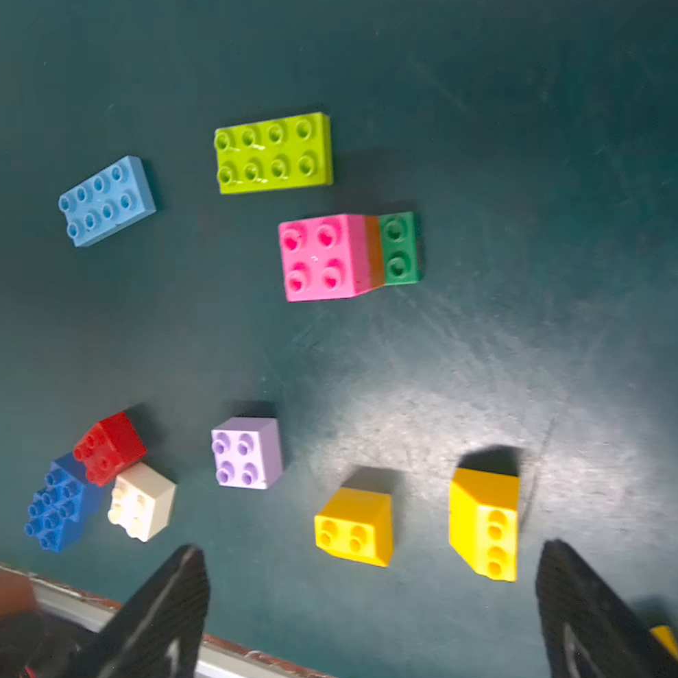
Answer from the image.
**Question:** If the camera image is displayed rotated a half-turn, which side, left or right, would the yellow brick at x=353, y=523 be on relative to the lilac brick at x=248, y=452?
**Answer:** left

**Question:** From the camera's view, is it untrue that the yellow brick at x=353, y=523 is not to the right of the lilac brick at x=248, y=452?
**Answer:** yes

